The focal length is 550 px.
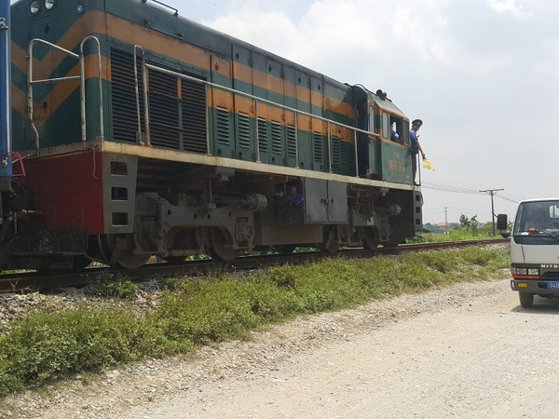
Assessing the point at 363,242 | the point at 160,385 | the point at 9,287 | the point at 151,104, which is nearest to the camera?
the point at 160,385

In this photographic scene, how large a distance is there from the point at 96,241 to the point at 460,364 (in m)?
4.55

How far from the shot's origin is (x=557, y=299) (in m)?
9.34

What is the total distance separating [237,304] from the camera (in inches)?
234

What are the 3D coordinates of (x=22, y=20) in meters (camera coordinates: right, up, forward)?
(-3.46, 2.56, 7.53)

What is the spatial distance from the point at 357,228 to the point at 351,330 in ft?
21.0

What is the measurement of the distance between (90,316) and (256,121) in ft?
16.4

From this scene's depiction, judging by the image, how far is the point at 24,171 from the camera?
615cm

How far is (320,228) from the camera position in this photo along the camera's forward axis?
11117 mm

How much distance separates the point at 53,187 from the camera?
6376 millimetres

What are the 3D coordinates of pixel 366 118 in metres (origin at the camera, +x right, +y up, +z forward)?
(2.02, 2.10, 12.60)

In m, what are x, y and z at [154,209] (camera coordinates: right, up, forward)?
(-1.60, 0.01, 7.09)

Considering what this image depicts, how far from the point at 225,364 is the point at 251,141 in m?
5.09

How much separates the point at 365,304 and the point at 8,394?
5062 mm

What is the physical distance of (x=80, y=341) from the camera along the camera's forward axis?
437 centimetres

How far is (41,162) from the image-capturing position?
21.2 feet

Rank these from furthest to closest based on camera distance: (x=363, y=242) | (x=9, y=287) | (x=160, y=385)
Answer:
(x=363, y=242) > (x=9, y=287) > (x=160, y=385)

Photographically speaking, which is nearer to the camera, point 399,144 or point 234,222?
point 234,222

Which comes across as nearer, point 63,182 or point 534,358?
point 534,358

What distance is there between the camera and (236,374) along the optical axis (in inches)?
185

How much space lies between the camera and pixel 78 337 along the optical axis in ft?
14.4

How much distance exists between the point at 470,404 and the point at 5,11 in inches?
217

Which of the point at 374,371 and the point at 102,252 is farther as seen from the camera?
the point at 102,252
